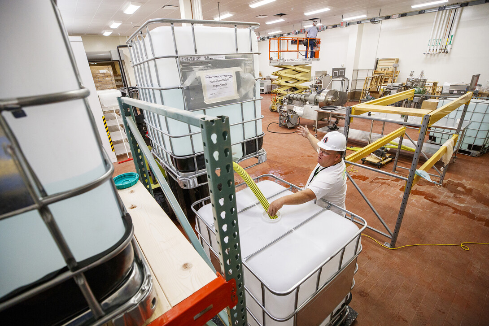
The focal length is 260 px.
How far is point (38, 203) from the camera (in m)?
0.80
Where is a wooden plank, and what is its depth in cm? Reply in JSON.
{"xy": [164, 246], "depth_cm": 133.5}
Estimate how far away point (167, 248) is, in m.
1.33
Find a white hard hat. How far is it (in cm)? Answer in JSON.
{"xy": [333, 141], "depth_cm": 237.9}
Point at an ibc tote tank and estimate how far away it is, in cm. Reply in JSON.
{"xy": [197, 86], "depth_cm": 205.8}
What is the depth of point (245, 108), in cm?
236.5
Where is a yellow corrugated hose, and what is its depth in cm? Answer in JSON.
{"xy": [253, 188], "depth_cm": 178.0}
